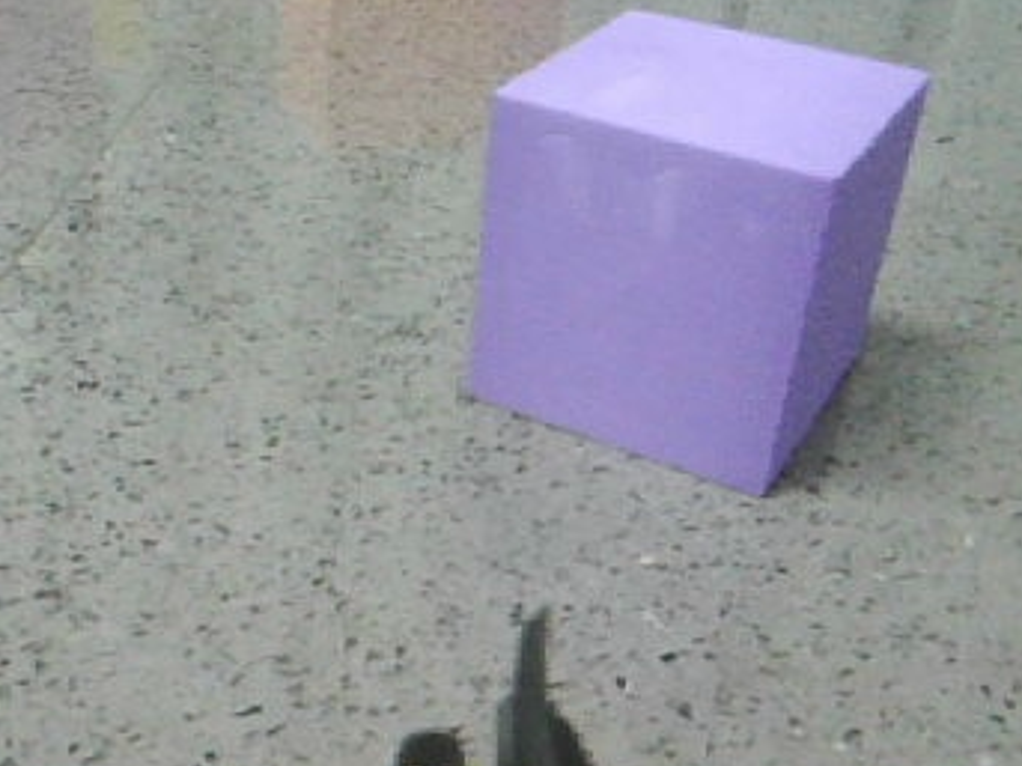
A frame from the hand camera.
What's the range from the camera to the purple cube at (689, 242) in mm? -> 238
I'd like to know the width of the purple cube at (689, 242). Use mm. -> 75
